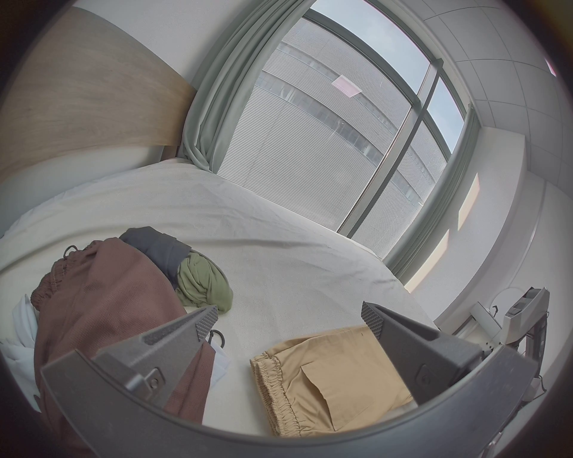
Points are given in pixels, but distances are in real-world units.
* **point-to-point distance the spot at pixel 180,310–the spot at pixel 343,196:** 58 in
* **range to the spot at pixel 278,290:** 15 in
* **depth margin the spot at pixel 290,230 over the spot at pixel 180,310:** 24 in
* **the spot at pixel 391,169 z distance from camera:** 48 in
